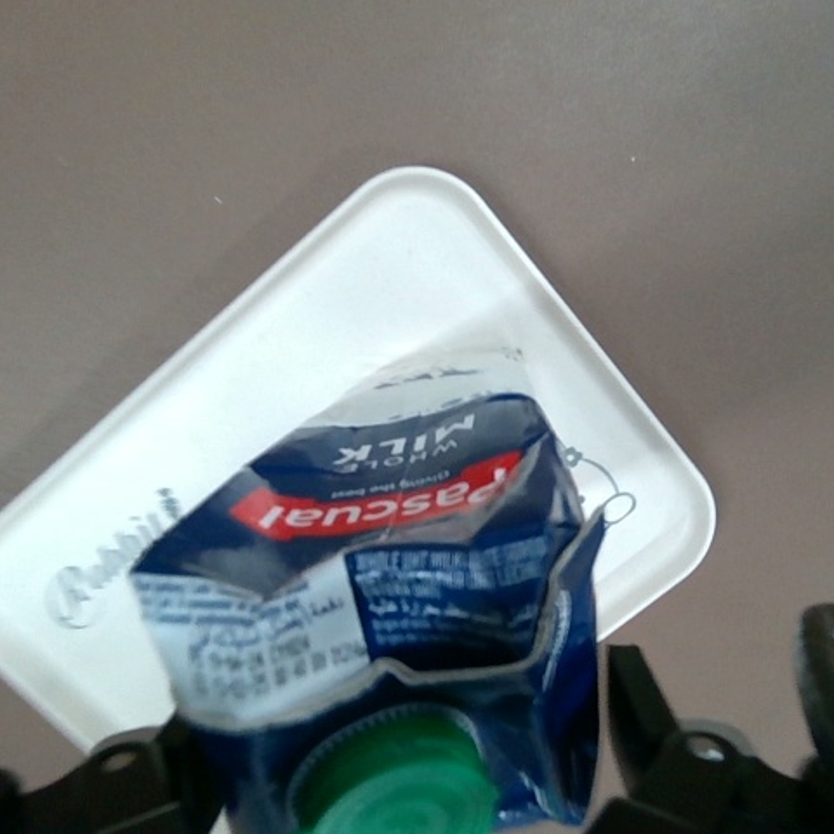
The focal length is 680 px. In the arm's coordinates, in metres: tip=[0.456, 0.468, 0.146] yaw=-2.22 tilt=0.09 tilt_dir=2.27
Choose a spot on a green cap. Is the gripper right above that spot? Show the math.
Green cap: pixel (395, 786)
Where the gripper would land: (456, 489)
Gap right in the picture ≈ 0.000 m
Gap up in the picture ≈ 0.019 m, ignoring height (the point only appears below the landing spot because of the viewpoint)
Picture right, in the arm's axes = (cos(yaw), sin(yaw)) = (cos(-2.22), sin(-2.22)) = (-0.605, -0.797)
Picture up, in the arm's axes = (-sin(yaw), cos(yaw)) = (0.797, -0.605)
Move = gap right × picture right + gap up × picture up = 0.000 × (-0.605, -0.797) + 0.019 × (0.797, -0.605) = (0.015, -0.011) m
Goal = tip + move = (0.456, 0.468) + (0.015, -0.011) = (0.471, 0.457) m
Distance to move = √(0.015² + (-0.011)²) = 0.019 m
Lined up (within 0.02 m)? 0.019 < 0.02, so yes
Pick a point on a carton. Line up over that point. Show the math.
Carton: pixel (386, 591)
Where the gripper would land: (456, 489)
Gap right in the picture ≈ -0.002 m
Gap up in the picture ≈ 0.046 m, ignoring height (the point only appears below the landing spot because of the viewpoint)
Picture right, in the arm's axes = (cos(yaw), sin(yaw)) = (cos(-2.22), sin(-2.22)) = (-0.605, -0.797)
Picture up, in the arm's axes = (-sin(yaw), cos(yaw)) = (0.797, -0.605)
Move = gap right × picture right + gap up × picture up = -0.002 × (-0.605, -0.797) + 0.046 × (0.797, -0.605) = (0.038, -0.026) m
Goal = tip + move = (0.456, 0.468) + (0.038, -0.026) = (0.494, 0.442) m
Distance to move = √(0.038² + (-0.026)²) = 0.046 m
Lined up already (within 0.02 m)? 0.046 ≥ 0.02, so no
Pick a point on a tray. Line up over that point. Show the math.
Tray: pixel (73, 574)
Where the gripper would land: (456, 489)
Gap right in the picture ≈ -0.170 m
Gap up in the picture ≈ -0.035 m
Picture right, in the arm's axes = (cos(yaw), sin(yaw)) = (cos(-2.22), sin(-2.22)) = (-0.605, -0.797)
Picture up, in the arm's axes = (-sin(yaw), cos(yaw)) = (0.797, -0.605)
Move = gap right × picture right + gap up × picture up = -0.170 × (-0.605, -0.797) + (-0.035) × (0.797, -0.605) = (0.075, 0.157) m
Goal = tip + move = (0.456, 0.468) + (0.075, 0.157) = (0.531, 0.625) m
Distance to move = √(0.075² + 0.157²) = 0.174 m
Lined up already (within 0.02 m)? 0.174 ≥ 0.02, so no
